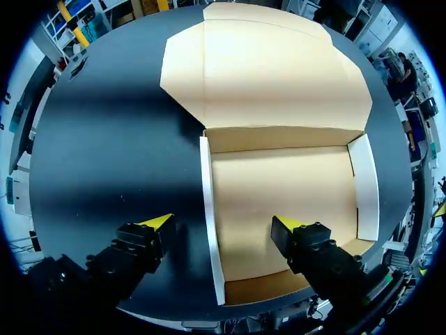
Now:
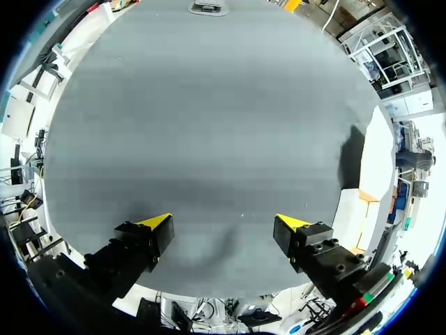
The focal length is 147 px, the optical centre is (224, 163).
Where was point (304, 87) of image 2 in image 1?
[119, 76]
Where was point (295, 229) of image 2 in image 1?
on the gripper
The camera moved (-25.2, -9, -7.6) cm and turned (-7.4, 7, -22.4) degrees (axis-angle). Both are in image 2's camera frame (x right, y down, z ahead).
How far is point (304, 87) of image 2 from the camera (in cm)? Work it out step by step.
Same point in image 1: (119, 76)
Lens distortion: too large to triangulate
Estimated depth ~ 19.8 cm
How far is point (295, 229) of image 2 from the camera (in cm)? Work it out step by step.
Same point in image 1: it moves with the camera, so can't triangulate
Estimated depth ~ 7.5 cm
